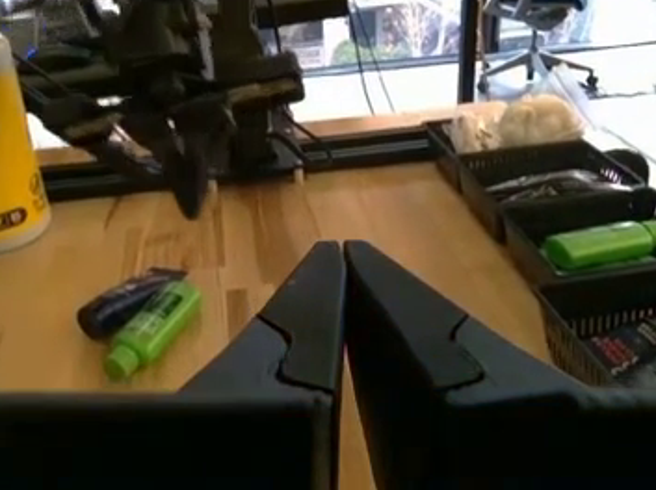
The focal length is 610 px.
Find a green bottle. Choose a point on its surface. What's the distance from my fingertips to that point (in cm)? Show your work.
Where the fingertips would meet: at (351, 260), depth ≈ 10.9 cm
Green bottle: at (162, 318), depth ≈ 48.4 cm
Forward = object depth - fingertip depth = 48.4 - 10.9 = 37.5 cm
Right of the fingertips ≈ -11.5 cm
Down from the fingertips ≈ 11.1 cm
Total distance = √(forward² + right² + down²) = √(37.5² + (-11.5)² + 11.1²) = 40.8 cm
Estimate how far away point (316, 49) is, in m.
3.721
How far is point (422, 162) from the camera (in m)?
0.769
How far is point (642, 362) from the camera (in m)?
0.412
